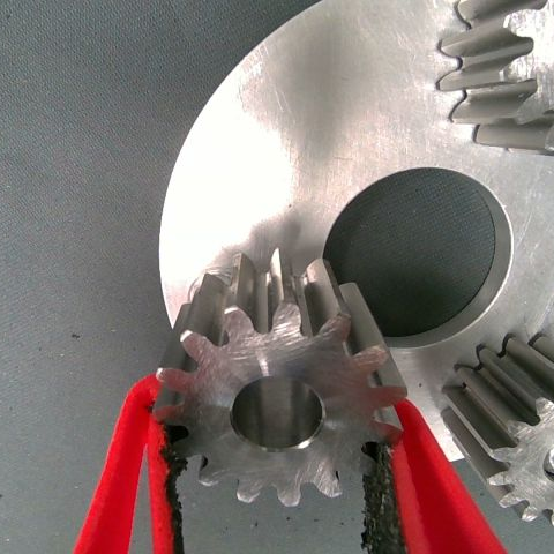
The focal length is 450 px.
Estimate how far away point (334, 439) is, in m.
0.077
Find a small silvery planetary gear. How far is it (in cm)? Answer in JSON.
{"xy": [272, 397], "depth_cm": 7.8}
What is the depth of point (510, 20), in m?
0.076
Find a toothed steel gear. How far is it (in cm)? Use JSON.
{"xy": [518, 74], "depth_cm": 7.9}
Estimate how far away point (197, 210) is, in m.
0.113
